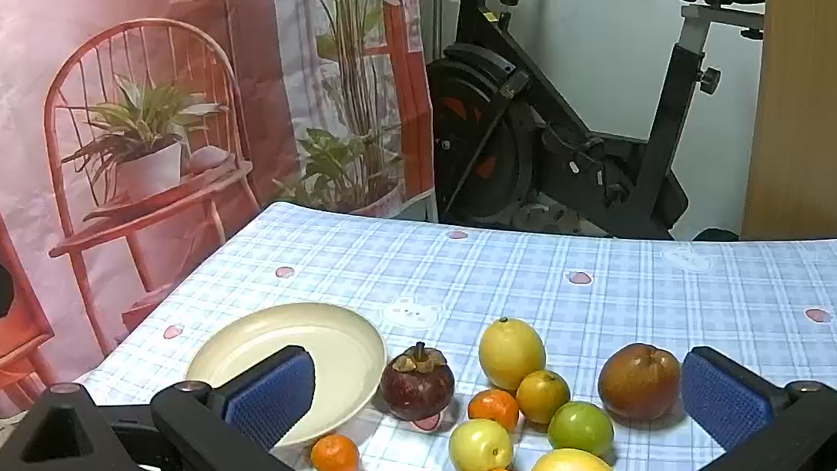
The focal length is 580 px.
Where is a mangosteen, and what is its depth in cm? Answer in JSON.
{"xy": [417, 383], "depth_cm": 43.1}
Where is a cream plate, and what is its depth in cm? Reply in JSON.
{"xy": [344, 346], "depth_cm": 53.1}
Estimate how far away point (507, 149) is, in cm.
148.0
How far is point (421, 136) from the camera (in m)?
1.460
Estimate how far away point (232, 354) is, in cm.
51.5
